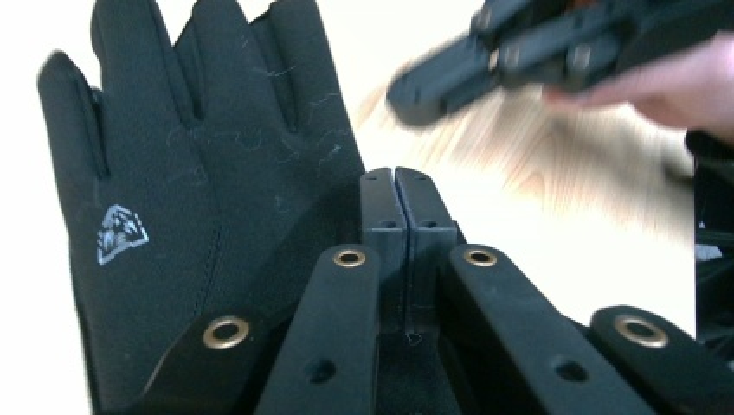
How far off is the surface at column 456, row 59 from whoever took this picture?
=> 14.4 cm.
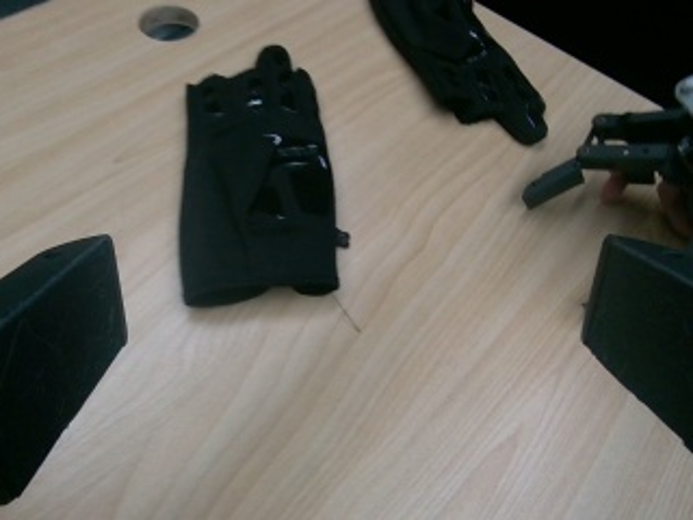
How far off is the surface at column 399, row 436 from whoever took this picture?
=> 24.7 cm.
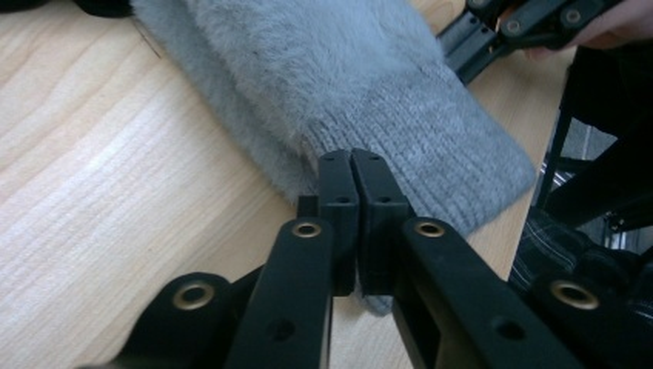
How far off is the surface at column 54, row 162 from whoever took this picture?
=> 13.7 cm.
